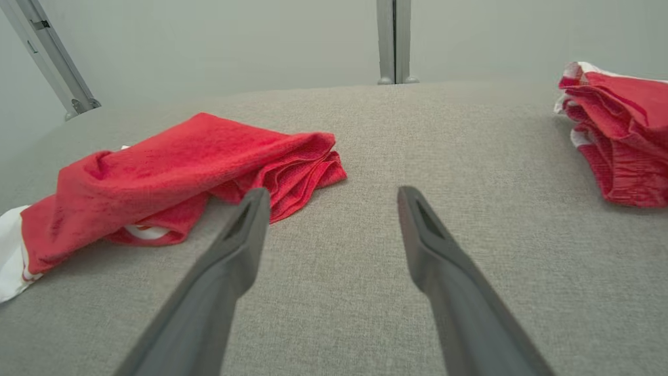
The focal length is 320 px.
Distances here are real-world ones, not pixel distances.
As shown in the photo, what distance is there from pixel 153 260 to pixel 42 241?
0.099 metres

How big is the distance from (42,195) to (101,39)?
2.571ft

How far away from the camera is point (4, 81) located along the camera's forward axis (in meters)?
0.754

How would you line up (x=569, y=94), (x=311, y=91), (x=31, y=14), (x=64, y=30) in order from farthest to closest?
(x=64, y=30), (x=31, y=14), (x=311, y=91), (x=569, y=94)

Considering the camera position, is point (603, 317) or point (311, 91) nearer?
point (603, 317)

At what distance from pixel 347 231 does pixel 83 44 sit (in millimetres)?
1126

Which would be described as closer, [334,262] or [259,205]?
[259,205]

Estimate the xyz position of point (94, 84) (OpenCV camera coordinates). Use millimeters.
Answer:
(-801, -343, 1015)

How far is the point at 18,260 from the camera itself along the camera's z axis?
285 mm

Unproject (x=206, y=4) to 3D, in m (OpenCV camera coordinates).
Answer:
(-0.328, -0.472, 0.789)

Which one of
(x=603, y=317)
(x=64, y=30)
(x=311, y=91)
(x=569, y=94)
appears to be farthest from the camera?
(x=64, y=30)

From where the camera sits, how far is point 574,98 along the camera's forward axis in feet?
0.926

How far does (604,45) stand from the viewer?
0.694m

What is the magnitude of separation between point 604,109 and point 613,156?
0.048 m

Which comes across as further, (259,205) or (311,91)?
(311,91)

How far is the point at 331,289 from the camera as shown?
0.762ft

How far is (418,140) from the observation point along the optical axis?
34.7 centimetres

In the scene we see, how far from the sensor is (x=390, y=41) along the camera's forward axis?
77.7cm

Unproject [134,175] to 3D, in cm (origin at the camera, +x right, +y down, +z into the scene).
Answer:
(-16.2, -1.0, 25.4)

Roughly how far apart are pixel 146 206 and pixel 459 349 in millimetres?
251

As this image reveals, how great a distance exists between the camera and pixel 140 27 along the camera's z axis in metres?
0.859

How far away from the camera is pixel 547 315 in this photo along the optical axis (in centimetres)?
20.3

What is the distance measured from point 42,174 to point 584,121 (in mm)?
625
